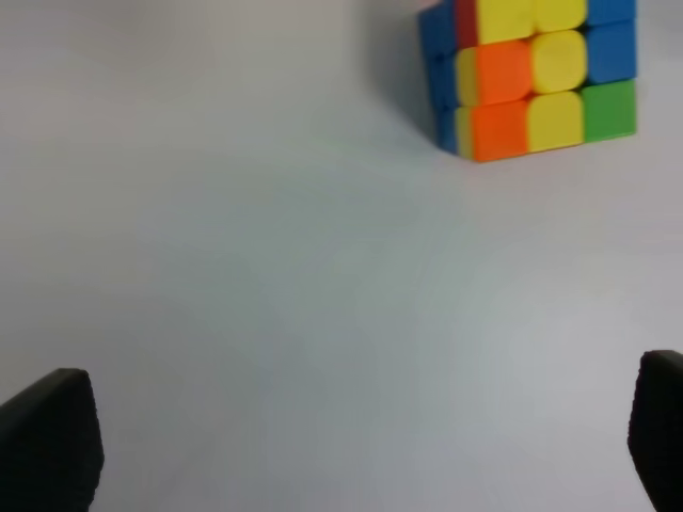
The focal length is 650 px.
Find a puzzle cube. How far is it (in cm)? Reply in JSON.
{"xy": [541, 72], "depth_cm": 21.6}
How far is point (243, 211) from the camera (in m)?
0.266
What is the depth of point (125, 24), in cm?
24.3
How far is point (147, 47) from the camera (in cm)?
24.6
